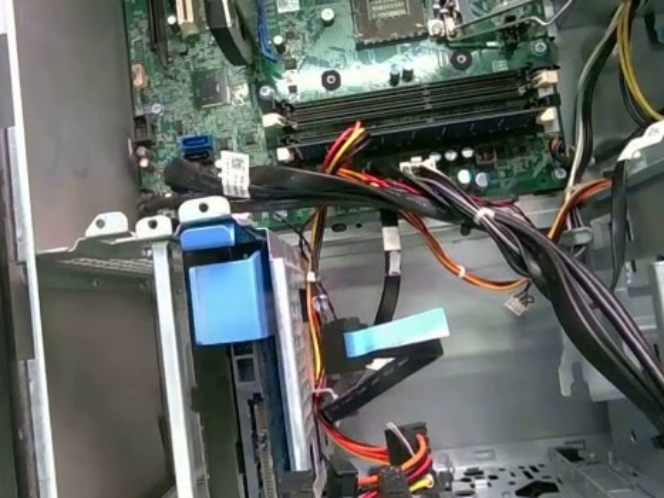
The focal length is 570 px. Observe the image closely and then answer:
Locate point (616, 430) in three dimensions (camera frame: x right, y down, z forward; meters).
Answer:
(0.150, 0.096, 0.298)

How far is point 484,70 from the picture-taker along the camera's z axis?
325 millimetres

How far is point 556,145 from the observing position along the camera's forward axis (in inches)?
12.11

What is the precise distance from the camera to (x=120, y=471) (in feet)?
0.833

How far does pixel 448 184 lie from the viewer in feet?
0.870

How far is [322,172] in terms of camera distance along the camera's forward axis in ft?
0.870

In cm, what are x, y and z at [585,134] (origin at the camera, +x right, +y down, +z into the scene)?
(13.8, -6.2, 31.5)

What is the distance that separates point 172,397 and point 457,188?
6.17 inches

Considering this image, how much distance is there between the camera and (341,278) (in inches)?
13.17

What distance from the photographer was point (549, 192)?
0.326 m

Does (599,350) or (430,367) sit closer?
(599,350)

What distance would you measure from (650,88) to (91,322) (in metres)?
0.325

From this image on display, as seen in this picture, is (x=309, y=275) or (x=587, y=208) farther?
(x=587, y=208)

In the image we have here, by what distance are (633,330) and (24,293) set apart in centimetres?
21.7

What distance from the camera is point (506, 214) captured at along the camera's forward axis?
0.853 ft

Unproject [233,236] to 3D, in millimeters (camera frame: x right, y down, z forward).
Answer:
(-32, -4, 185)

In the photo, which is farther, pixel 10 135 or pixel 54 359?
pixel 54 359

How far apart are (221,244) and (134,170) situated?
0.171 m

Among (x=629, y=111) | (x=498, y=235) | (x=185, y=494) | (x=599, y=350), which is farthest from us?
(x=629, y=111)

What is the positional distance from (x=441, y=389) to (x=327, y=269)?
9.6cm

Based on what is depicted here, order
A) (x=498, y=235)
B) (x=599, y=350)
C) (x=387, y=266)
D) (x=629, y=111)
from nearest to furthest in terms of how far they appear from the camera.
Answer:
(x=599, y=350)
(x=498, y=235)
(x=387, y=266)
(x=629, y=111)

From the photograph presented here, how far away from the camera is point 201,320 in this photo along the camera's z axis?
0.180 m

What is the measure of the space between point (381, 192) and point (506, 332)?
0.415 ft
